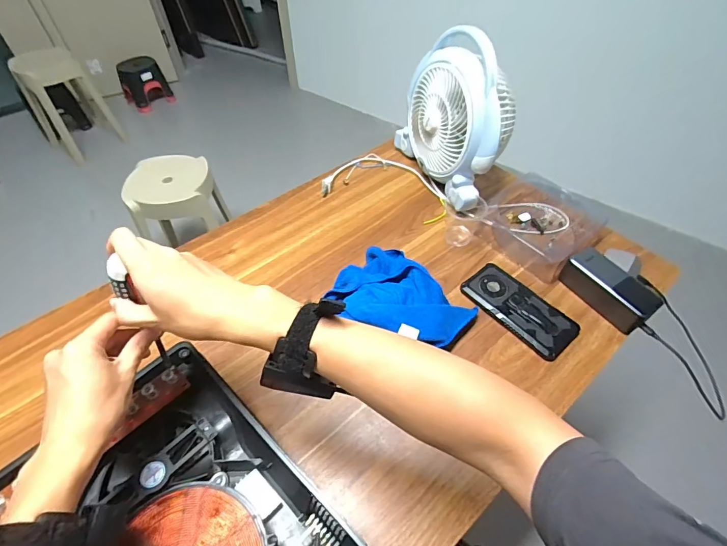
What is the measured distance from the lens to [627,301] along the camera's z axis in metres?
0.55

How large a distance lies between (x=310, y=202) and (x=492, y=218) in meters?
0.34

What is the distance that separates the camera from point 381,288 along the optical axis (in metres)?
0.56

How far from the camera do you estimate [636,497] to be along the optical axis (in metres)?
0.23

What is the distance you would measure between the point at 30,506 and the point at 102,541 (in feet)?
0.23

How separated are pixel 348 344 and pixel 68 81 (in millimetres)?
2693

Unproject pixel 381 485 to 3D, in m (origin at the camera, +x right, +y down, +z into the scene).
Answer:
(0.020, 0.244, 0.454)

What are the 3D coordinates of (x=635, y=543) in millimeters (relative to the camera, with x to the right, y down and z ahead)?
(148, 148, 215)

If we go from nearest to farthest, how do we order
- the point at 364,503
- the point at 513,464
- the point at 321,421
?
the point at 513,464 → the point at 364,503 → the point at 321,421

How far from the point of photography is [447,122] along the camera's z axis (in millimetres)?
694

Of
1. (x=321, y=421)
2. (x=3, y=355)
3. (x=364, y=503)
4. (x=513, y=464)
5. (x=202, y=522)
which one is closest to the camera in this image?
(x=513, y=464)

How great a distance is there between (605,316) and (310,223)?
508 millimetres

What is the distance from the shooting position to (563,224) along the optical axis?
72.8cm

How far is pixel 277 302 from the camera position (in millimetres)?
346

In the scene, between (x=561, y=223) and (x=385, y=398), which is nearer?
(x=385, y=398)

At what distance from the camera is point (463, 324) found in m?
0.56

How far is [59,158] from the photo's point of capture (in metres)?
2.02

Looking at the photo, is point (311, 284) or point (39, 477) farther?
point (311, 284)

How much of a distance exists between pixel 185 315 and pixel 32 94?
232.0 centimetres

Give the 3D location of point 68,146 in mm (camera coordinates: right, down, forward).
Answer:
(-1496, -643, 2003)

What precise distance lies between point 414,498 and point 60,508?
0.33m

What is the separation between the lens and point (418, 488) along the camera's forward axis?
1.488 feet

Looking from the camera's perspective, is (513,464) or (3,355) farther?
(3,355)
